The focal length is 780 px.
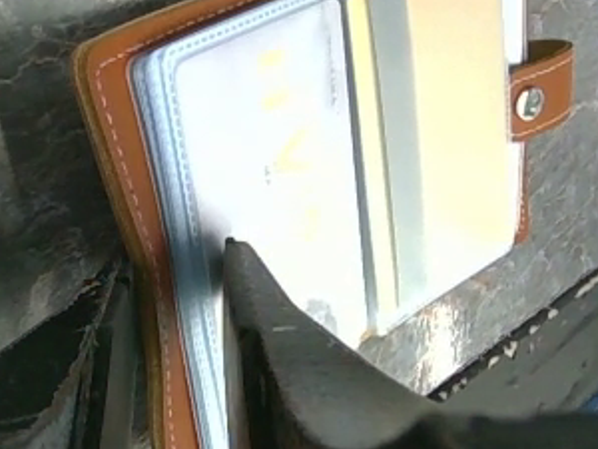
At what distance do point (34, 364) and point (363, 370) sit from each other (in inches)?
1.48

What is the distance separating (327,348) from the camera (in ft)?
0.325

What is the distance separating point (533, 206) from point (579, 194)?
0.123 ft

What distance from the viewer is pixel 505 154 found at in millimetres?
229

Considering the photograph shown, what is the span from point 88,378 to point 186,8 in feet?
0.262

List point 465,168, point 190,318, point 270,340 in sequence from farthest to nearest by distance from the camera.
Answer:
1. point 465,168
2. point 190,318
3. point 270,340

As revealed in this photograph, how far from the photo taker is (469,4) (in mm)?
203

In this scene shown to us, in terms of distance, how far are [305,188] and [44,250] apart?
0.192 ft

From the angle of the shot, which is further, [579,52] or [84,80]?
[579,52]

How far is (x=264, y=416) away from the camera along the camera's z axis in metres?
0.076

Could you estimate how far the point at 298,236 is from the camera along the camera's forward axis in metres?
0.174

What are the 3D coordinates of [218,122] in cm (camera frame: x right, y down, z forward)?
(-1.6, -1.9, 14.8)

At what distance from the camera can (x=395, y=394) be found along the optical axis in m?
0.087

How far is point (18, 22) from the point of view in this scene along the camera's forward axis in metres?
0.128

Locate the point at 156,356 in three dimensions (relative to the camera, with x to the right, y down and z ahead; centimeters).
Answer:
(-2.8, 2.6, 15.3)

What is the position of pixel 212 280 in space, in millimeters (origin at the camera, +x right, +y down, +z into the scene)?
(-17, 11, 155)

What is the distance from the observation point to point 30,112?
13.3 centimetres

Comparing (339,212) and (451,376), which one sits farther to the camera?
(451,376)

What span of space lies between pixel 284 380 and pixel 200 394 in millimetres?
77

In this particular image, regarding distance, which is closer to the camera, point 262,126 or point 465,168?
point 262,126

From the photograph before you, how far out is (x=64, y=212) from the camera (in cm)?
14.3

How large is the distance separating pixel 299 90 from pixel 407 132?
41mm

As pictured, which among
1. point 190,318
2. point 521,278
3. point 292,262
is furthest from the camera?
point 521,278
